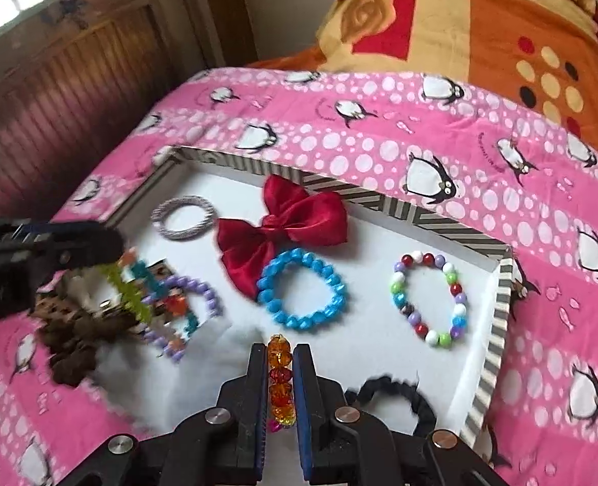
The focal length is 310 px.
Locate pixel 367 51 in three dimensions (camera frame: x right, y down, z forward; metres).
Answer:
(0.101, -0.273, 0.380)

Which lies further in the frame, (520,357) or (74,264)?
(520,357)

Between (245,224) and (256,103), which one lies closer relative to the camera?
(245,224)

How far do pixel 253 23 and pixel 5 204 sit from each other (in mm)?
676

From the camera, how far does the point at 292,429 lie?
0.17 metres

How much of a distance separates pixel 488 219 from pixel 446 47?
0.26 metres

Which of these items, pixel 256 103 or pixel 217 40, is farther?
pixel 217 40

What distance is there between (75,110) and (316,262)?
0.51m

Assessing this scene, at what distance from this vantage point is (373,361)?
0.638 feet

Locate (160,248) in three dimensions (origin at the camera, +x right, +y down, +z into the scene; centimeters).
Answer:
(-12.8, 0.3, 27.2)

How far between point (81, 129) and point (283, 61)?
0.39 meters

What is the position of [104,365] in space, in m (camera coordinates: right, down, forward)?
(-0.157, 0.097, 0.206)

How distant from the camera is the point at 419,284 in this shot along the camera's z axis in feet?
0.74

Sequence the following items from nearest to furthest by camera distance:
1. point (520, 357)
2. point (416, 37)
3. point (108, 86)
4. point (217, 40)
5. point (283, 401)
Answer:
point (283, 401), point (520, 357), point (416, 37), point (108, 86), point (217, 40)

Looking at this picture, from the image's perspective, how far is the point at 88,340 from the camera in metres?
0.18

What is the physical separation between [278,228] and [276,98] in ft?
0.76

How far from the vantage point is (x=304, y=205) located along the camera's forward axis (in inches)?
9.86

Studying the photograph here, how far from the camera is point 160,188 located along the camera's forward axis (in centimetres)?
30.3

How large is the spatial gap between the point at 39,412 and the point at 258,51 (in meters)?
0.86

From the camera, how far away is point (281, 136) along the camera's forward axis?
342 mm

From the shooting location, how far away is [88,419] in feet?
0.58

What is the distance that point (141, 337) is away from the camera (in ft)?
0.71

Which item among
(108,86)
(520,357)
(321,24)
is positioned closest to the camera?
(520,357)
